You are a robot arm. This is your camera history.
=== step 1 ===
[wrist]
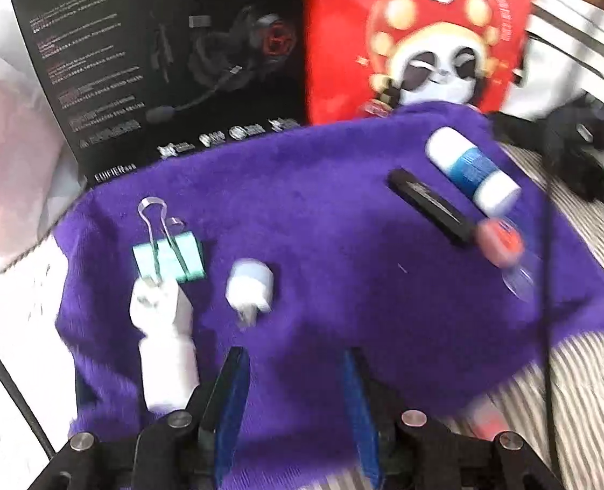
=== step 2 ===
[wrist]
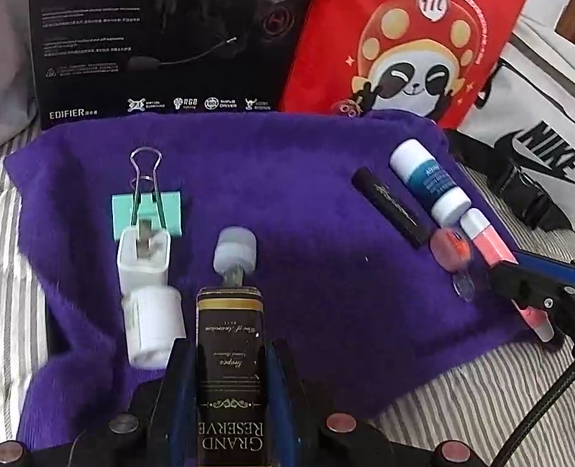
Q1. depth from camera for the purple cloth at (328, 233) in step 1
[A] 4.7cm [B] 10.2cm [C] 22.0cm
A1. [C]

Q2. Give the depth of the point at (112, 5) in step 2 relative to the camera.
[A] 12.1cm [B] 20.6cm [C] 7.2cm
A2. [B]

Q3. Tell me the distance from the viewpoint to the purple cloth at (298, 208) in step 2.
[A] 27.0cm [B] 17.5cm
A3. [A]

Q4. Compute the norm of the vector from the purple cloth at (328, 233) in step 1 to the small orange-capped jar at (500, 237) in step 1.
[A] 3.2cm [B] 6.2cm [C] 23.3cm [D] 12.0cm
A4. [D]

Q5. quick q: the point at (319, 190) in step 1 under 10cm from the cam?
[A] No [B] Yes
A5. [A]

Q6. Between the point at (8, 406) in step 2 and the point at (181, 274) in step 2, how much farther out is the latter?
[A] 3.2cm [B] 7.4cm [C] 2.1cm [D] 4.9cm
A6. [B]

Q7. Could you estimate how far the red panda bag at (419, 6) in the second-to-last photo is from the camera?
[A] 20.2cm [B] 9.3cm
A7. [A]

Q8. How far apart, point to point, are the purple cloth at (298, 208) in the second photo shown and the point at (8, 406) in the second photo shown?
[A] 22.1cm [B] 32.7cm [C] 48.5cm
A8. [A]

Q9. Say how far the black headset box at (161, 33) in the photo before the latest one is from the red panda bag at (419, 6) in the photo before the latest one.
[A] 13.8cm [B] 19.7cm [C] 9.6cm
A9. [B]

